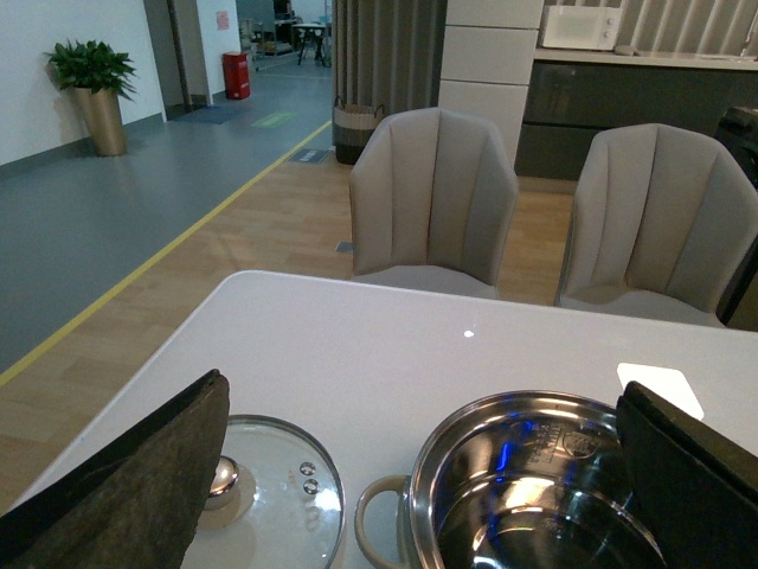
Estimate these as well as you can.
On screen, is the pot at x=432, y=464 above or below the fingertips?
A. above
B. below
B
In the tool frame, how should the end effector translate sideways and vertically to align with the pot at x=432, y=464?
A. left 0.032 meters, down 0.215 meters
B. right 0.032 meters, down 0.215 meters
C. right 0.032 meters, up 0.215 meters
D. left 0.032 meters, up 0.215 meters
B
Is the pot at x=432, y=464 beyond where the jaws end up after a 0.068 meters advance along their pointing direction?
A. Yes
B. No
A
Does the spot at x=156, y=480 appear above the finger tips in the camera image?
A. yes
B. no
B
